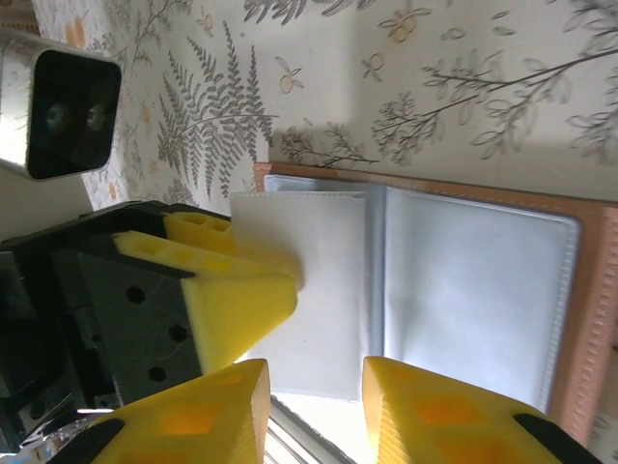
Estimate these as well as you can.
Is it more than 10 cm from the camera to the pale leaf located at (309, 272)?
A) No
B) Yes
B)

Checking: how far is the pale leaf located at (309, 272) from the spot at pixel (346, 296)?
1.8 cm

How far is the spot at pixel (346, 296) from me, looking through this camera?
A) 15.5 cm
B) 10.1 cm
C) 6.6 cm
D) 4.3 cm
A)

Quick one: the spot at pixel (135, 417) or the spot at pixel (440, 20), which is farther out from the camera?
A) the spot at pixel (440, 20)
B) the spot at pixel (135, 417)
A)

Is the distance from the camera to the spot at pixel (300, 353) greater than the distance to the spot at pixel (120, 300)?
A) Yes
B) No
A)

